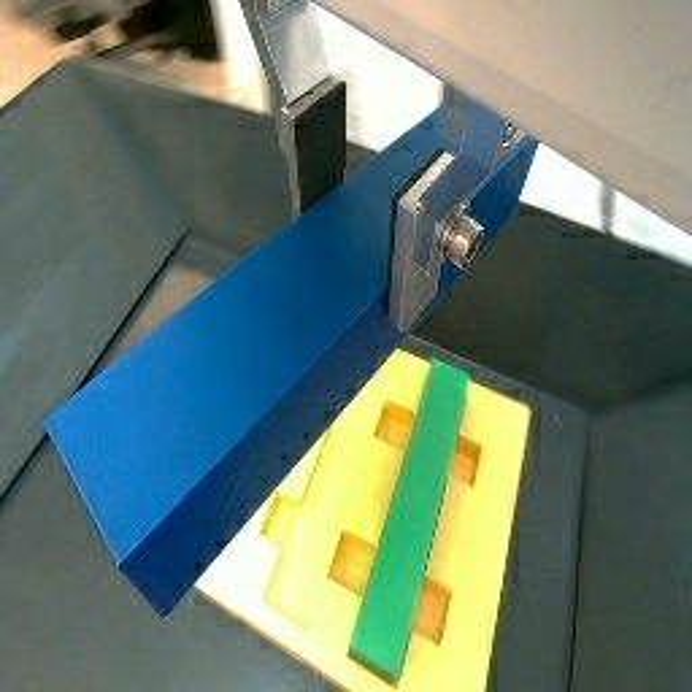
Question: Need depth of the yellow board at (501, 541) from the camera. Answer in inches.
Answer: About 13.6 inches.

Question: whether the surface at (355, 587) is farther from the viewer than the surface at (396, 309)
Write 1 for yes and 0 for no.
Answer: 1

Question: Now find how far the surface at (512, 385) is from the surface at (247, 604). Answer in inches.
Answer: About 12.8 inches.

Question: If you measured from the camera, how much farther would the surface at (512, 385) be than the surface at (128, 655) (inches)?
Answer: About 4.4 inches.

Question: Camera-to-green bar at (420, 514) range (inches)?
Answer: About 13.0 inches.

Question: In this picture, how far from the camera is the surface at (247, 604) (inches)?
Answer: About 13.0 inches.

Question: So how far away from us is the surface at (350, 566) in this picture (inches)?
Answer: About 14.3 inches.

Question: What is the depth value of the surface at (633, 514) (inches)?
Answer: About 14.5 inches.

